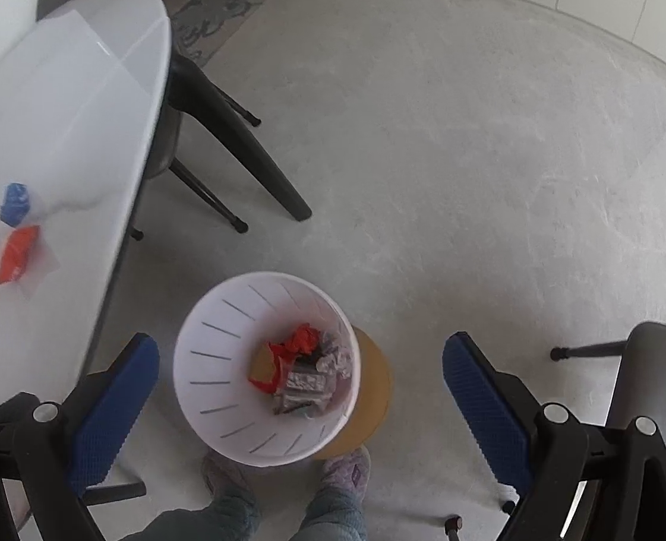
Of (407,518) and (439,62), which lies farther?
(439,62)

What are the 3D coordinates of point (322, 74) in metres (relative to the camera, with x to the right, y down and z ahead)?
(-0.026, -0.717, 1.207)

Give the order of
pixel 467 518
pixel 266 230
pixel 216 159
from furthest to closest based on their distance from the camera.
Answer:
pixel 216 159
pixel 266 230
pixel 467 518

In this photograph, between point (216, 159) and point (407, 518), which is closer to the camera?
point (407, 518)

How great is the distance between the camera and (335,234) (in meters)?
1.017

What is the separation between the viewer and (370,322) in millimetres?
931

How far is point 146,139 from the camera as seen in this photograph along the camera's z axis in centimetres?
28.8

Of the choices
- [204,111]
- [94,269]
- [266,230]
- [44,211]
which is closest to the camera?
[94,269]

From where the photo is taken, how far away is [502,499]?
2.400 ft

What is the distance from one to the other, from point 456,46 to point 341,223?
84.1 cm

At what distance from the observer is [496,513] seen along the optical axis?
0.723m

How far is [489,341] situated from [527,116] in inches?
28.75

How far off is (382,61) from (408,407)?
114.6 cm

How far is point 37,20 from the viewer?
23.61 inches

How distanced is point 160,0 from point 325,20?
3.820 feet

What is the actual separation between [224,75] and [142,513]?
1.677 m

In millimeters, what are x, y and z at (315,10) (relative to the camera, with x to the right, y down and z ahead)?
(-53, -1165, 1342)

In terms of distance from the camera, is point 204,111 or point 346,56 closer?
point 204,111

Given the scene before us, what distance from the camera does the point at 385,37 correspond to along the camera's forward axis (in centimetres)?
120.9

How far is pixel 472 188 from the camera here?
3.205 ft

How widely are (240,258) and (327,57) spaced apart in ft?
2.752

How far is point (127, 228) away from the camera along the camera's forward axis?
27.1 cm

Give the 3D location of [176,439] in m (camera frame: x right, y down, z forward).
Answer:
(-0.442, 0.509, 0.921)
